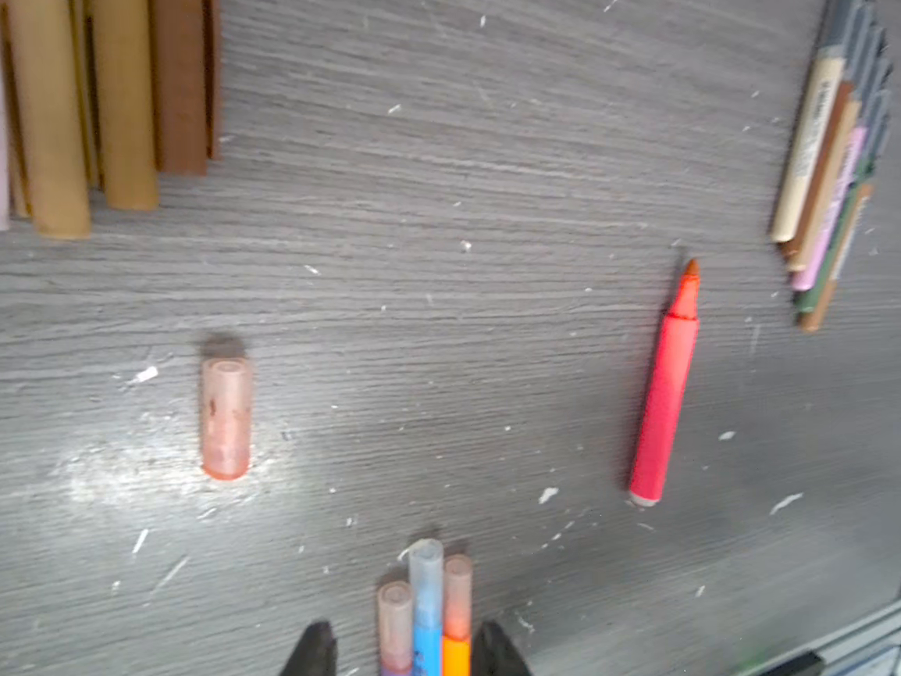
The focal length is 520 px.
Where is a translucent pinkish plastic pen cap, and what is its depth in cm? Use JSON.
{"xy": [227, 373], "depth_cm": 16.4}
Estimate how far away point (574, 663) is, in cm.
31.7
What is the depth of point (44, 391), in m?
0.154
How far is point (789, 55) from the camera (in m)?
0.246
